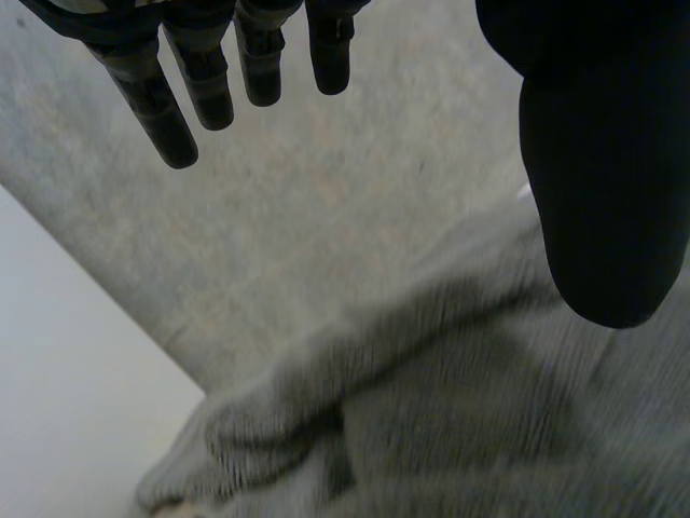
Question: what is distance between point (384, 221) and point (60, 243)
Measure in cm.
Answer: approx 35.1 cm

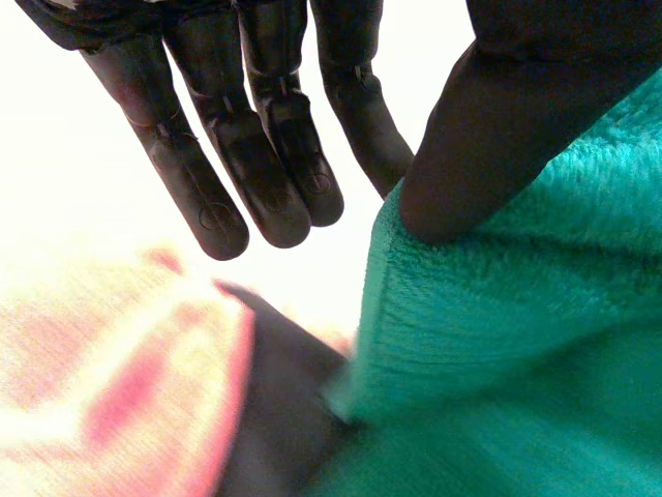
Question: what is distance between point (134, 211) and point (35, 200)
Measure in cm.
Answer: approx 10.2 cm

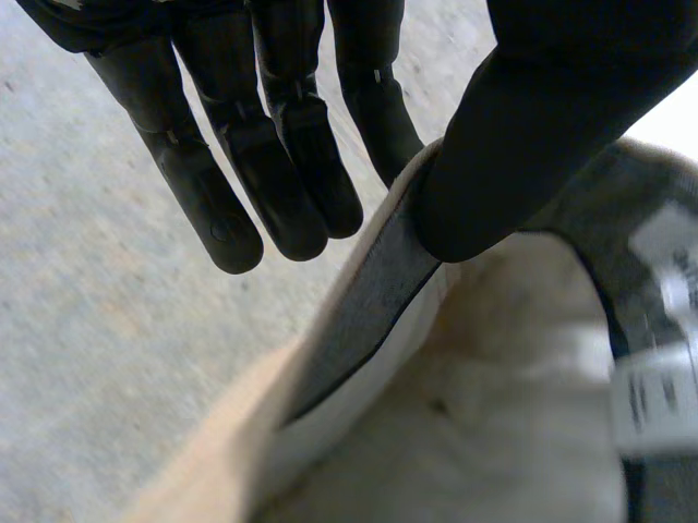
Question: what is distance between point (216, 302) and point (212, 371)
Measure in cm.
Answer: approx 6.6 cm

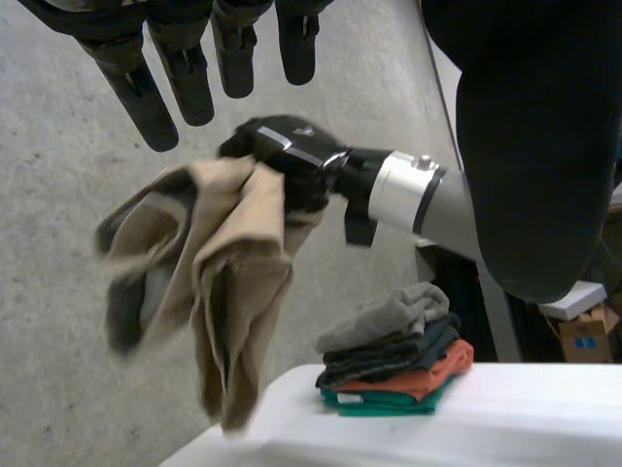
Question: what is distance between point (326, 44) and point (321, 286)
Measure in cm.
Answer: approx 95.4 cm

